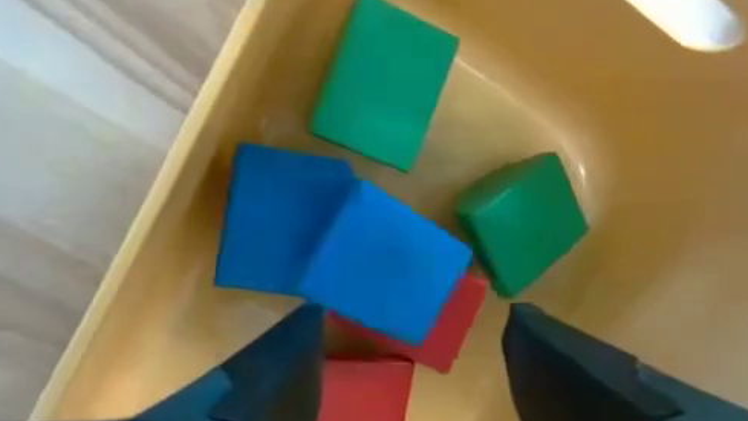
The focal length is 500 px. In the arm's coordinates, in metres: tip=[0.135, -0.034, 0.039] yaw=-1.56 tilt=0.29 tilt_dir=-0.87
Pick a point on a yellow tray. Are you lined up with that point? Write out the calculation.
Yellow tray: pixel (682, 280)
Going straight down, the gripper lands at: (369, 266)
Offset right in the picture ≈ 0.076 m
Offset up in the picture ≈ 0.002 m
Picture right, in the arm's axes = (cos(yaw), sin(yaw)) = (cos(-1.56), sin(-1.56)) = (0.011, -1.000)
Picture up, in the arm's axes = (-sin(yaw), cos(yaw)) = (1.000, 0.011)
Move = offset right · picture right + offset up · picture up = 0.076 · (0.011, -1.000) + 0.002 · (1.000, 0.011) = (0.003, -0.076) m
Goal = tip + move = (0.135, -0.034) + (0.003, -0.076) = (0.138, -0.110) m
Length of the move = √(0.003² + (-0.076)²) = 0.076 m
Lined up (within 0.02 m)? 0.076 ≥ 0.02, so no
